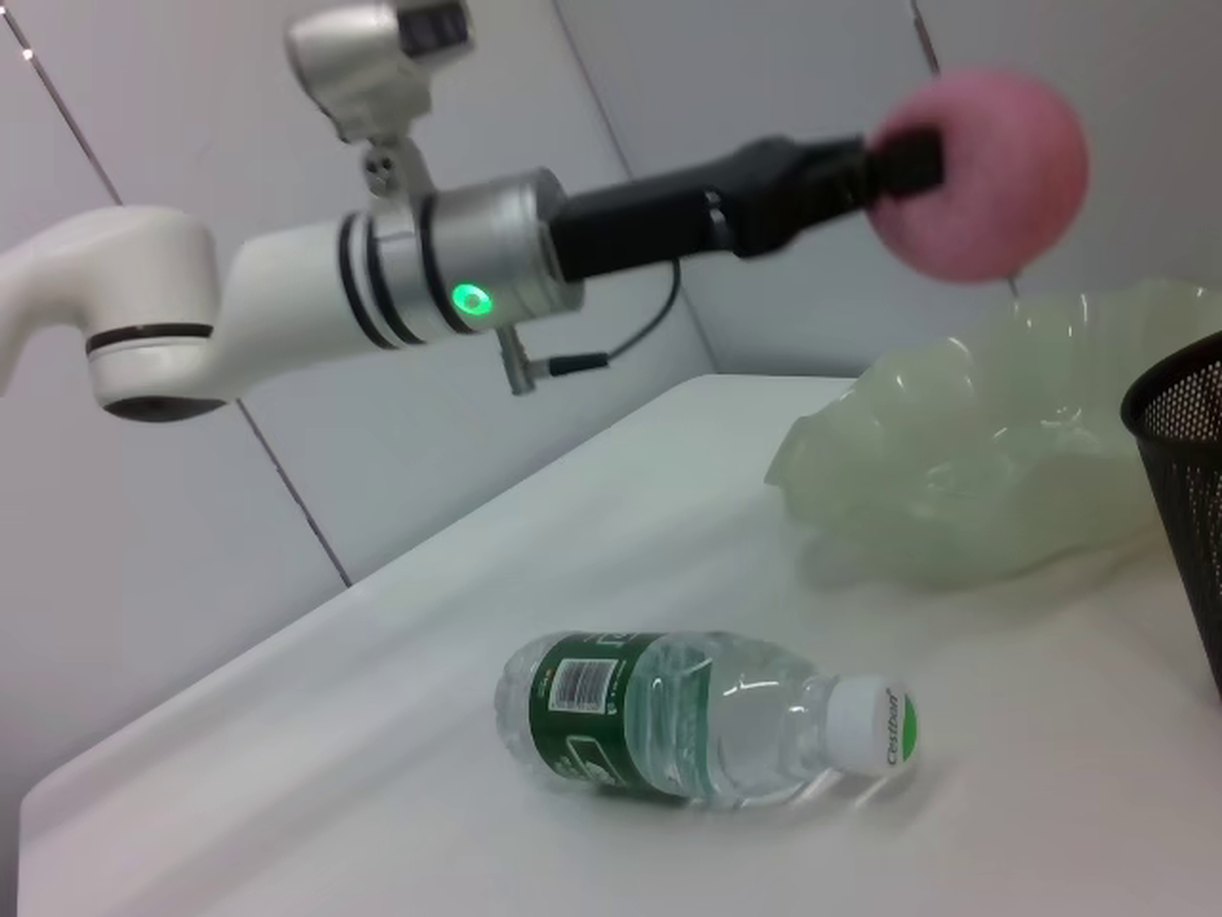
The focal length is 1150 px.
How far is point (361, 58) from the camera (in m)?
0.41
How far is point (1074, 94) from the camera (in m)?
0.53
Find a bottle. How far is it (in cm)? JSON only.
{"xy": [715, 717], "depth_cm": 40.3}
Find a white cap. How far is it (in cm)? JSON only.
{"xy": [871, 711], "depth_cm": 36.8}
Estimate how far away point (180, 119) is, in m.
0.81
